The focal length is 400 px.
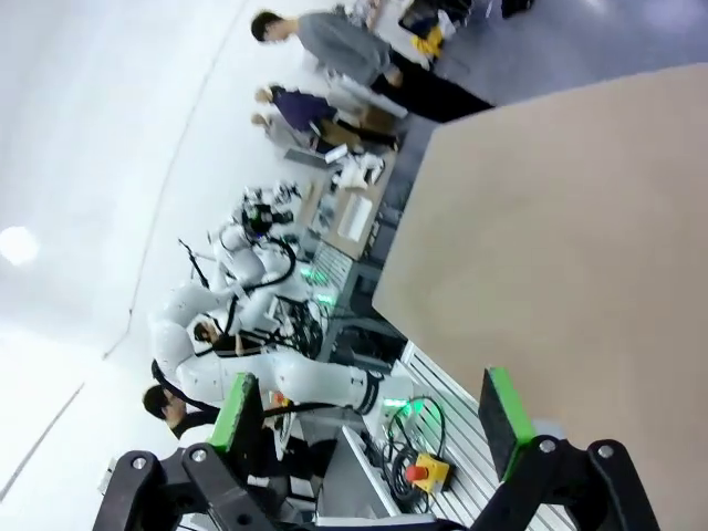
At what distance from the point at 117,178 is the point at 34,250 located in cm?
128.5

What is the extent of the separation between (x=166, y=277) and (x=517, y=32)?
3974mm

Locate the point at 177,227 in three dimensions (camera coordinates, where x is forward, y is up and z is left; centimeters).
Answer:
(378.4, 45.5, 181.4)

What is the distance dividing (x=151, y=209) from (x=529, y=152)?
3.821 metres

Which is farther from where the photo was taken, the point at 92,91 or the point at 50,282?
the point at 50,282

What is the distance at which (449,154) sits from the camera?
105.2 cm

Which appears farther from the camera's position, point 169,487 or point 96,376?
point 96,376

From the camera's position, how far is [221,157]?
147.87 inches

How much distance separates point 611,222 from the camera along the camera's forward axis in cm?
48.4

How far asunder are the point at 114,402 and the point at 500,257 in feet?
12.087

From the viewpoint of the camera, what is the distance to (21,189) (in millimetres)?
3118

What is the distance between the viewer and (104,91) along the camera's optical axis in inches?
125.93

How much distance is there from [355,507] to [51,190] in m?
4.154

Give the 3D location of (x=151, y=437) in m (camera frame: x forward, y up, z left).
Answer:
(2.906, -1.411, 1.749)

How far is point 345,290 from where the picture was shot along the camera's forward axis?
7.038 feet

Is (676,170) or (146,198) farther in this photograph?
(146,198)

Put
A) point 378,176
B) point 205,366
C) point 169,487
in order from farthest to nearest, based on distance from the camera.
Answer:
point 378,176
point 205,366
point 169,487

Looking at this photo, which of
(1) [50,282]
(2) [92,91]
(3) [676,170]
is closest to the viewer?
(3) [676,170]

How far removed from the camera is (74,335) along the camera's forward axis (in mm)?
3682

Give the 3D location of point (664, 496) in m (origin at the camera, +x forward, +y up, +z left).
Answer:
(0.280, -0.236, -0.325)

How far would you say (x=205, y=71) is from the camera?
11.397ft

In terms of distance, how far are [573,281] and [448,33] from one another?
4069mm

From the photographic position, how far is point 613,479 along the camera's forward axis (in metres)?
0.079
